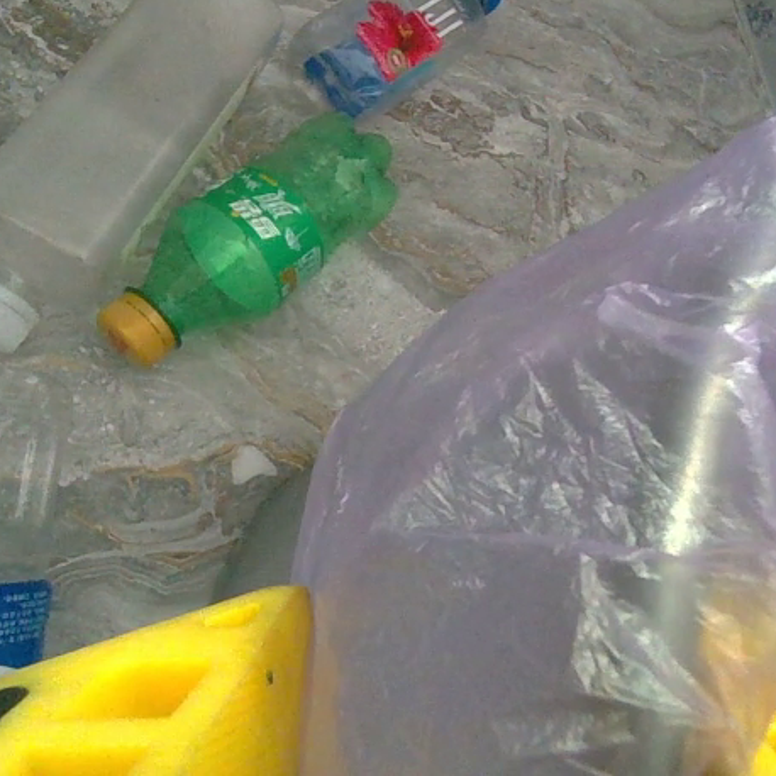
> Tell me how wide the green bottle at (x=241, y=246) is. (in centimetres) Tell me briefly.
The real width of the green bottle at (x=241, y=246) is roughly 5.5 centimetres.
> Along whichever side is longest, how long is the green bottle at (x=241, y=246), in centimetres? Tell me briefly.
The overall length of the green bottle at (x=241, y=246) works out to 16.1 centimetres.
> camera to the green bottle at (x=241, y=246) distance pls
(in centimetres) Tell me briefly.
The depth of the green bottle at (x=241, y=246) is 28.1 centimetres.
